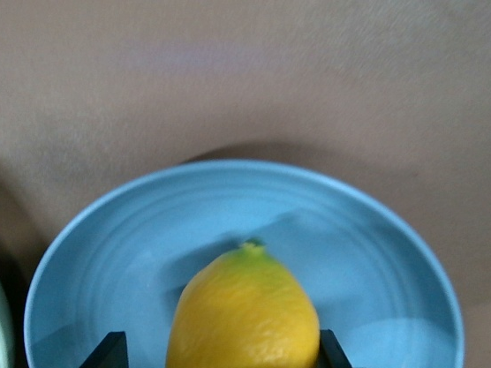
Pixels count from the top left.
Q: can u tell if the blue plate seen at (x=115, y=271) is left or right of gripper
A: left
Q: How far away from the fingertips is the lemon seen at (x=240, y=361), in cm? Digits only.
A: 5.2
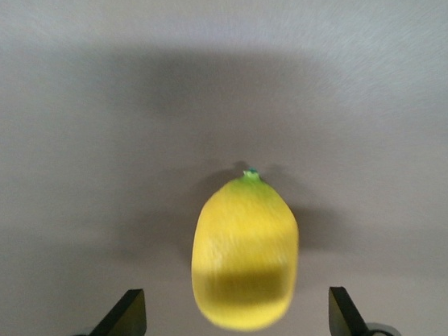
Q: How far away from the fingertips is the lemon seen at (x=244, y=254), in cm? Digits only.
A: 2.5
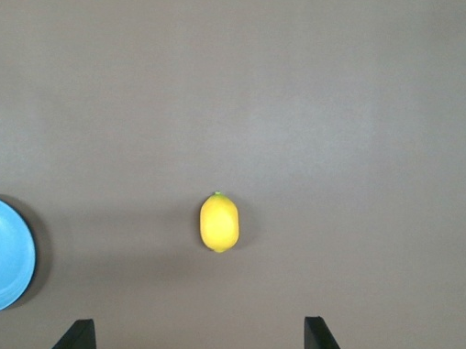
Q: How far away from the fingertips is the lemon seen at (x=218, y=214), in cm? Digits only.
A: 35.8
